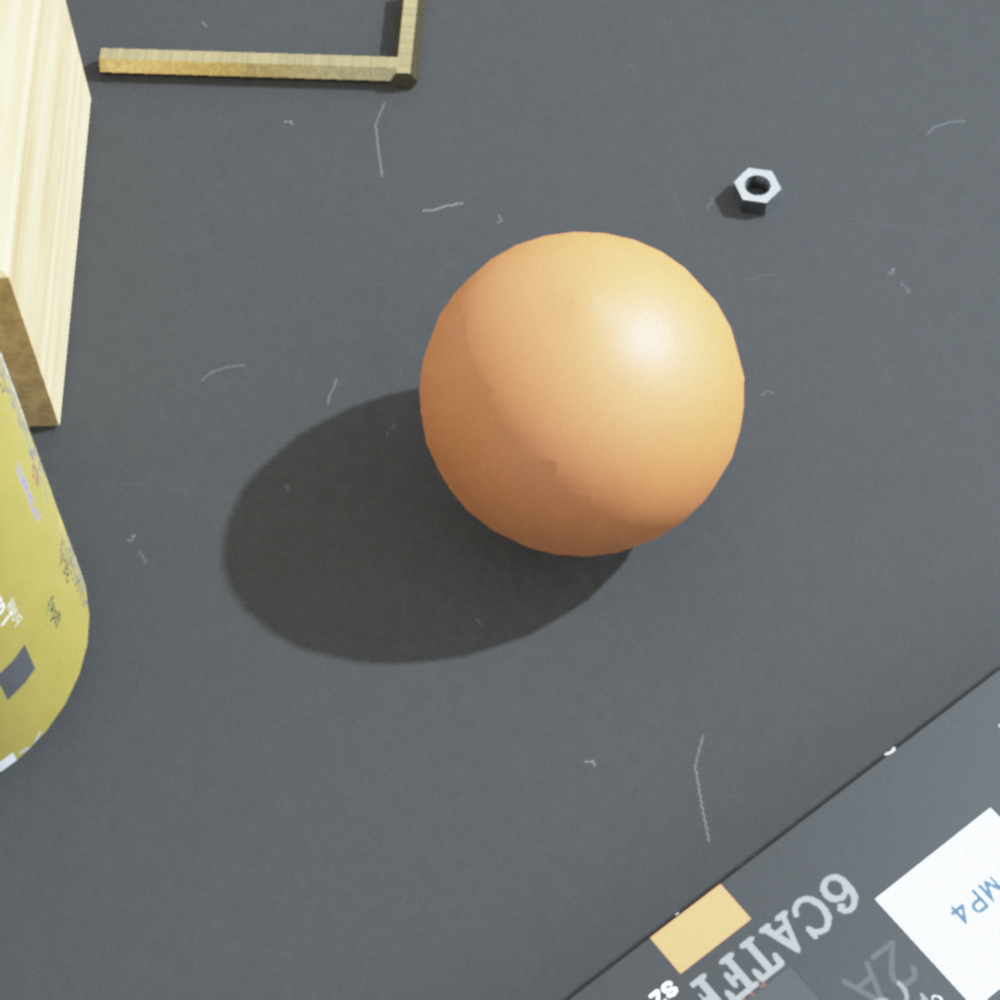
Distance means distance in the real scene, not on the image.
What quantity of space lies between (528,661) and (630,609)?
25 millimetres

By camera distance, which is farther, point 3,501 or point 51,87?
point 51,87

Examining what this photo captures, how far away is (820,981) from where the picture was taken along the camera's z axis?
39.9 centimetres

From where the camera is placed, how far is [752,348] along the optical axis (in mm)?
502

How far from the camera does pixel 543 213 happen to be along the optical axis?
1.716 feet

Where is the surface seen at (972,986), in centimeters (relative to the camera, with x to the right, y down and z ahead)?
(8.5, 8.8, 39.8)

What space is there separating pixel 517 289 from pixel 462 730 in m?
0.09

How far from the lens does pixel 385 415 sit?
1.622ft

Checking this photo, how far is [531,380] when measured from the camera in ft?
1.39

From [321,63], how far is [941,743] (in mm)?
232

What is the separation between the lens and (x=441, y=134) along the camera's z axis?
0.54 metres

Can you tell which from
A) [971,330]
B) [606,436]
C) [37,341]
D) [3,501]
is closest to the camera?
[3,501]

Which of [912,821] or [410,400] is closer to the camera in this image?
[912,821]

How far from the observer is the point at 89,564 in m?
0.48

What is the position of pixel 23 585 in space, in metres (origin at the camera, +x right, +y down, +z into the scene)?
(-0.089, 0.016, 0.413)

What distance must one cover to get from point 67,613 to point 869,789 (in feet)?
0.53

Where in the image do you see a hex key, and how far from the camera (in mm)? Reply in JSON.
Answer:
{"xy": [283, 64], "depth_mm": 541}

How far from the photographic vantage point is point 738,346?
502mm
